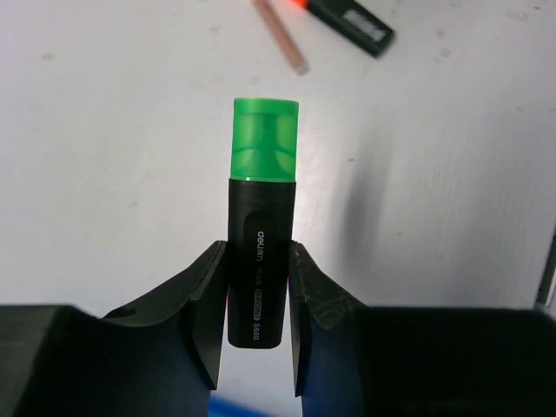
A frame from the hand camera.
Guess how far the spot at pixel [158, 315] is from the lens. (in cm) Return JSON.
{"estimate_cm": 7.1}
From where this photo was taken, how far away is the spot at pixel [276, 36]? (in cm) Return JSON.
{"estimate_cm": 28.6}
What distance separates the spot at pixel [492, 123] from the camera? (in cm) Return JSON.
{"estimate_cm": 25.1}
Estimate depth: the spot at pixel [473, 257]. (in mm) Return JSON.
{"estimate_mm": 254}
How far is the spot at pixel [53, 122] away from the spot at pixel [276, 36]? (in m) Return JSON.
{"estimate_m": 0.251}
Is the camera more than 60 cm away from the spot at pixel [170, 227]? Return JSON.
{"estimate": false}
